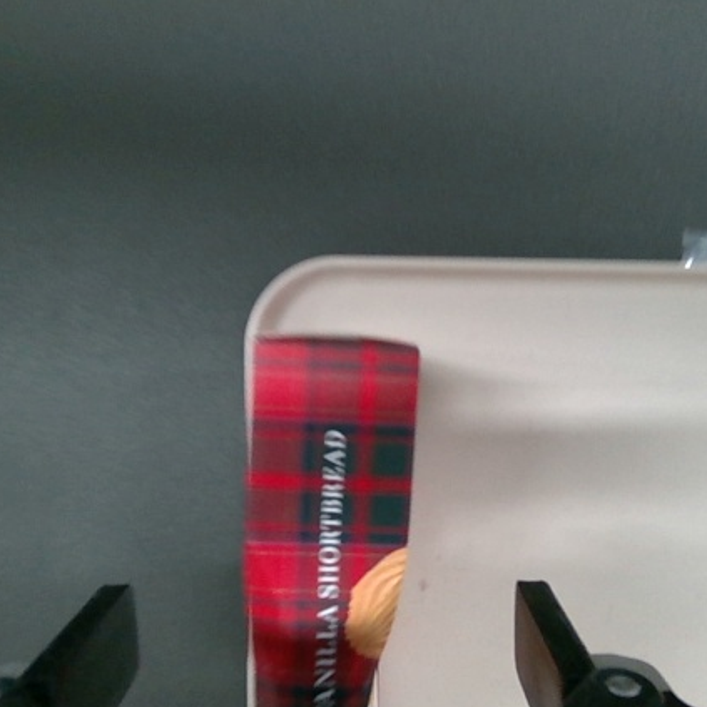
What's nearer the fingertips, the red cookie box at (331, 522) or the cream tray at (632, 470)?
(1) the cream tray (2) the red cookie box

(2) the red cookie box

